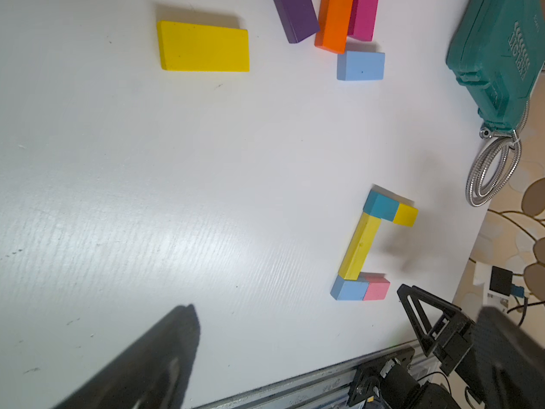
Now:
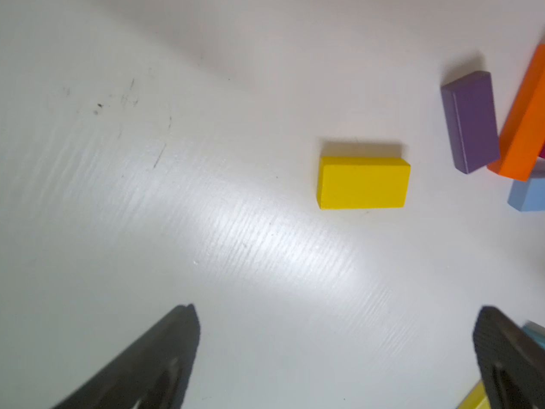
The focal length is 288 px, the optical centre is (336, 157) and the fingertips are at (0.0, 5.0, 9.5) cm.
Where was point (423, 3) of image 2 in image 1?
out of view
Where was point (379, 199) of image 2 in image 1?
[224, 63]
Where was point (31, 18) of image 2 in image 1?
out of view
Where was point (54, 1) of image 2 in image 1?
out of view
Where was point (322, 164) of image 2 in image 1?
[160, 26]
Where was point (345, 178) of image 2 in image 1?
[187, 40]
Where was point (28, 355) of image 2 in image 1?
out of view
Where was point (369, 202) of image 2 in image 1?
[214, 63]
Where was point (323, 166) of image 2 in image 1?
[161, 28]
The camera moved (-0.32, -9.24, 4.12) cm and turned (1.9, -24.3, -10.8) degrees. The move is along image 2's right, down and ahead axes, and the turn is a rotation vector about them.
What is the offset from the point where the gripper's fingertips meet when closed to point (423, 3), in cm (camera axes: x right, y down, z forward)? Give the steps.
In image 1: out of view, so can't triangulate
Depth ≈ 17.2 cm
Right of the camera ≈ 5.2 cm
Down from the camera ≈ -8.6 cm
From the fingertips = (right, down, depth) − fingertips = (5.2, -8.6, 17.2) − (0.0, 5.0, 9.5) = (5.2, -13.6, 7.7) cm
Between the fingers? no
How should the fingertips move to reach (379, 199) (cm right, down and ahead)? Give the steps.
In image 1: (224, 63)
Lens distortion: small
Corrected for the turn = (224, 63) rotated by (-1.9, 24.3, 10.8) degrees = (368, 72)
Shift in y = 72 − 199 = -127 px
Pixels from centre = 72 − 157 = -85 px
Depth = (focal length × move down − pixels from centre × move ahead) / shift = (288 × (-9.24) − (-85) × 4.12) / (-127) = (-2661.12 − (-350.2)) / (-127) = -2310.92 / (-127) = 18.2 cm
Right of the camera ≈ 2.7 cm
Down from the camera ≈ 2.4 cm
From the fingertips = (right, down, depth) − fingertips = (2.7, 2.4, 18.2) − (0.0, 5.0, 9.5) = (2.7, -2.6, 8.7) cm
Between the fingers? no
